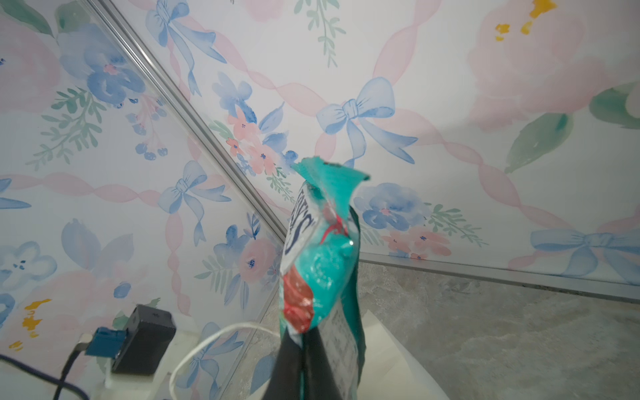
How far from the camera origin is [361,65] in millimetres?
332

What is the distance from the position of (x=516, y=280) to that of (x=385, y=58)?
442mm

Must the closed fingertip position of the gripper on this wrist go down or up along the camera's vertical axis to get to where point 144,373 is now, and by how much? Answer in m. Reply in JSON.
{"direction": "down", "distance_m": 0.056}

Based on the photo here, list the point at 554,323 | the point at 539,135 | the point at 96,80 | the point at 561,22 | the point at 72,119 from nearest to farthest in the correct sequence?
the point at 561,22
the point at 539,135
the point at 554,323
the point at 72,119
the point at 96,80

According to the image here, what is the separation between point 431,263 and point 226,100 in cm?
58.7

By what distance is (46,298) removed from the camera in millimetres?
385

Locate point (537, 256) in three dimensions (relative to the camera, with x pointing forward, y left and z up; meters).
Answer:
(0.401, -0.416, -0.094)

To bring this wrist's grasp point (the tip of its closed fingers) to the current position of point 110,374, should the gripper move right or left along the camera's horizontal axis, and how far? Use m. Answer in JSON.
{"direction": "left", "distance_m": 0.123}

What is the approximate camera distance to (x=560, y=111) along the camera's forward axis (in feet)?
0.86

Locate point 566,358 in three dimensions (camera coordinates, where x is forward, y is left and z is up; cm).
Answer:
(32.2, -37.5, -21.1)

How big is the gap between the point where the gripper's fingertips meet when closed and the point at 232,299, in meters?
0.65

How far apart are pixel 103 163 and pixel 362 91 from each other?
20.49 inches

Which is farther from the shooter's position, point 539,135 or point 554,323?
point 554,323

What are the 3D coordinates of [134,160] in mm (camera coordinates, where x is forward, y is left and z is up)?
(498, 381, 82)

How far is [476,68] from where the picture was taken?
10.75 inches

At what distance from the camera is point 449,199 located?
409 millimetres

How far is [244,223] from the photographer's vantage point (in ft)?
2.31

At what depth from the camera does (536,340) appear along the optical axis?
349 mm

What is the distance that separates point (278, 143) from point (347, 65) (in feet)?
0.76

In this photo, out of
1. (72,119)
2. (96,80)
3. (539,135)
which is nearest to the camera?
(539,135)

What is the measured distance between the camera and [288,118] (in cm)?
46.1

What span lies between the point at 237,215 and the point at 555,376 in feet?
2.29

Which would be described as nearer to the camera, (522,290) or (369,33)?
(369,33)

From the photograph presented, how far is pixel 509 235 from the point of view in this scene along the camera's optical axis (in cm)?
40.0

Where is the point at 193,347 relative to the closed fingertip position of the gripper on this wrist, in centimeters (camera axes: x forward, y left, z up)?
(6.7, 8.2, -4.9)

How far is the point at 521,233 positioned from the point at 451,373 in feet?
0.83
